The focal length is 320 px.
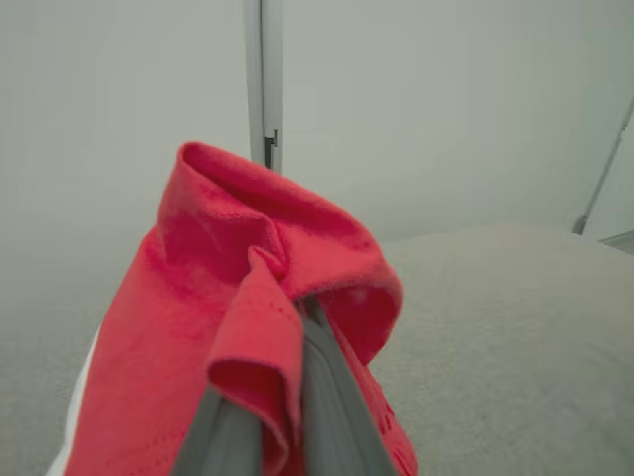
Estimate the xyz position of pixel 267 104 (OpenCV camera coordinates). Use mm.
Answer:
(-98, -258, 635)

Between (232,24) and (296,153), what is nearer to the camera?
(232,24)

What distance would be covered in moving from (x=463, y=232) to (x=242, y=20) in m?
0.54

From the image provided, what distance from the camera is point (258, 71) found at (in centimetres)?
61.0

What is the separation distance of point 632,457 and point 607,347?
12.5 centimetres

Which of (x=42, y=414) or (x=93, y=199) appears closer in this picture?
(x=42, y=414)

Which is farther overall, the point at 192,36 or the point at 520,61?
the point at 520,61

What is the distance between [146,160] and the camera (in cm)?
59.0

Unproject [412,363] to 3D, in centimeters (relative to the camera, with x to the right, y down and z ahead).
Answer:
(8.4, 11.1, 28.9)

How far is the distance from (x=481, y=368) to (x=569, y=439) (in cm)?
7.4

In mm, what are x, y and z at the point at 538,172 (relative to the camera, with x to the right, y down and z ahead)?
(641, -188, 994)

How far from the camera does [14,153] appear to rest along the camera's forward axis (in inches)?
19.61

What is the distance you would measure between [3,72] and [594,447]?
0.83m

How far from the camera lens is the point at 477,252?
0.51 metres

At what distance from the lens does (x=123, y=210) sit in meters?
0.61

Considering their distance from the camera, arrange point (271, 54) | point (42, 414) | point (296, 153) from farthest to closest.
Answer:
point (296, 153) → point (271, 54) → point (42, 414)

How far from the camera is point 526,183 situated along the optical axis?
99.6 cm

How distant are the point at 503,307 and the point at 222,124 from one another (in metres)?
0.55

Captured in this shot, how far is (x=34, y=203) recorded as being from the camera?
539 millimetres

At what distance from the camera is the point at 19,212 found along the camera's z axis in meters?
0.53

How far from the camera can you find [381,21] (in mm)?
647

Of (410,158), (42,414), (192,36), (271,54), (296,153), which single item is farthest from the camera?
(410,158)

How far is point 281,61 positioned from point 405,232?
525 mm
